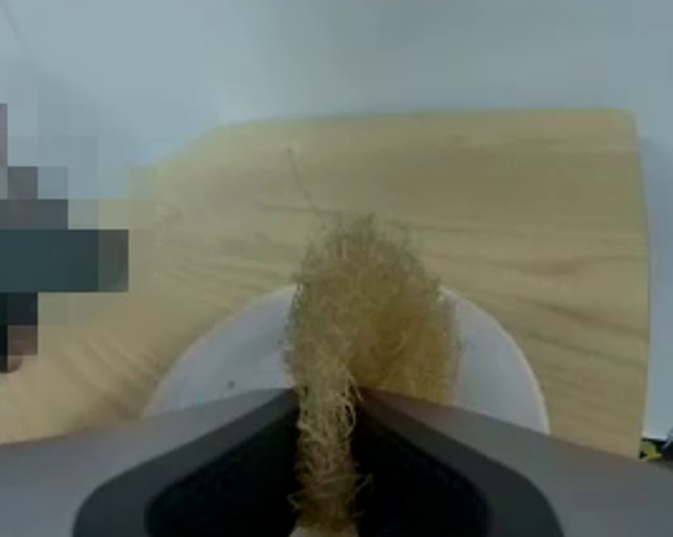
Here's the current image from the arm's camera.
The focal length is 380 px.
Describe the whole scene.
A gripper with dark pads is holding a tan, fibrous bundle above a round white object. Beneath that is a pale wooden board on a light surface, and part of the left side of the image is pixelated.
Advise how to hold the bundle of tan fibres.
Grip it firmly around the middle so the loose fibres don't slip or get pulled out.
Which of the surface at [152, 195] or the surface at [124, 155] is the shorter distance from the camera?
the surface at [152, 195]
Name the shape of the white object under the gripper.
Round
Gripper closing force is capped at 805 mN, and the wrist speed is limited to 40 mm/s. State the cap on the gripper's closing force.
The gripper's closing force is capped at 805 mN.
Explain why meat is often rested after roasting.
Resting lets the juices settle back through the meat, so fewer run out when it is carved.
